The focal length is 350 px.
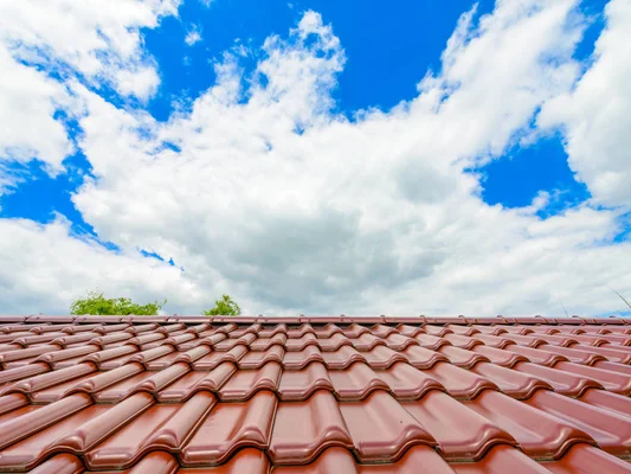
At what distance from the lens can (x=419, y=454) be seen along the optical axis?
4.88 ft

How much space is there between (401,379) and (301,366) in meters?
0.81

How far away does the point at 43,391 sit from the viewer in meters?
2.32

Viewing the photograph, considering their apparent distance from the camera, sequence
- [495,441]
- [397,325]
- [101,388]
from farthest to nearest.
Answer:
1. [397,325]
2. [101,388]
3. [495,441]

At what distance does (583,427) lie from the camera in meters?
1.84

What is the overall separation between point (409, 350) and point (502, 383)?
1.10 m

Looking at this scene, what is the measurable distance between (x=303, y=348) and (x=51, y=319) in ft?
14.6

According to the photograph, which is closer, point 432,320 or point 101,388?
point 101,388

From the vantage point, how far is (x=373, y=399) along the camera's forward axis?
2.13 m

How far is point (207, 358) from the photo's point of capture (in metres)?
3.15

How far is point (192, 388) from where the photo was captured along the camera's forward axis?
225cm

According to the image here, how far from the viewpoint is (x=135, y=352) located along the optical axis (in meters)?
3.38

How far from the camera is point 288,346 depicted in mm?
3667

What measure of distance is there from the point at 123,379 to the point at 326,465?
1.85 m

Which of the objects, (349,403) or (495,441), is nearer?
(495,441)

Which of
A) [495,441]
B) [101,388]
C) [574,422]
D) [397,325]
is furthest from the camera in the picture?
[397,325]

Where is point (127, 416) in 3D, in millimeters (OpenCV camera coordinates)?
(-1023, 979, 1860)

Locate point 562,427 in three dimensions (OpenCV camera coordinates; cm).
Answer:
(119, 92, 169)

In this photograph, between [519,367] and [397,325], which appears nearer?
[519,367]

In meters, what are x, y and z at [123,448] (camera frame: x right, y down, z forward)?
(-0.86, 0.95, 1.54)

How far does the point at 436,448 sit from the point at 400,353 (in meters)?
1.65

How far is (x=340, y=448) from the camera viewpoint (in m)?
1.52

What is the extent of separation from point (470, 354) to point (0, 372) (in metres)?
3.87
